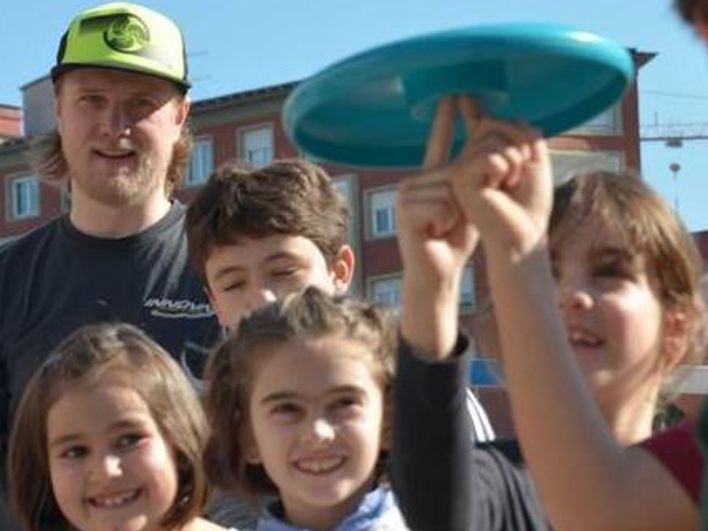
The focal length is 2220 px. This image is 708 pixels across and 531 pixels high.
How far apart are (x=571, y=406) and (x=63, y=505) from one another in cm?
246

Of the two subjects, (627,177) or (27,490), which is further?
(27,490)

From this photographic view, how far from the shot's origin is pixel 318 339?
3.92 metres

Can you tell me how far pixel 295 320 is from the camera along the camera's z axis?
3.96m

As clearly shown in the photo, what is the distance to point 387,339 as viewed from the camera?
3987 mm

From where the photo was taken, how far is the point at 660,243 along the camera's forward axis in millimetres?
3413

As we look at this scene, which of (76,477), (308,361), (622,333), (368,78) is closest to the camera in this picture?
(368,78)

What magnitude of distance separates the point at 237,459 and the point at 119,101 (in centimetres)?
156

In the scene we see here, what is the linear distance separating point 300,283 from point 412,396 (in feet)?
7.49

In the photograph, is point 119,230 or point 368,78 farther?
point 119,230

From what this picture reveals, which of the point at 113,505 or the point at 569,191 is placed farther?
the point at 113,505

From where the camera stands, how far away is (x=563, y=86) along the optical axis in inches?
103

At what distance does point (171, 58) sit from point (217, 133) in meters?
72.6

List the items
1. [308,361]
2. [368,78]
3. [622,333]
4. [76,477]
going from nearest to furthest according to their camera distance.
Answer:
[368,78], [622,333], [308,361], [76,477]

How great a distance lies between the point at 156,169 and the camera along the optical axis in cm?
545

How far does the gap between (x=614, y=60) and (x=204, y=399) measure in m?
1.94

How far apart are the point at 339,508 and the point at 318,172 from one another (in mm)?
1293

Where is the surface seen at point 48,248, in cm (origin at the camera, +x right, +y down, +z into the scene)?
(-75, -4, 547)

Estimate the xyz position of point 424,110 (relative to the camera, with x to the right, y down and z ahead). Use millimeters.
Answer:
(83, -184, 2625)

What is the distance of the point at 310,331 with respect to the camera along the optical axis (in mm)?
3932

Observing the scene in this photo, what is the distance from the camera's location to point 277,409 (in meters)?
3.91

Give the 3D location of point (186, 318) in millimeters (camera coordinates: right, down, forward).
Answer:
(-400, 126, 5324)

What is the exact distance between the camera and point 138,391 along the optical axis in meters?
4.63
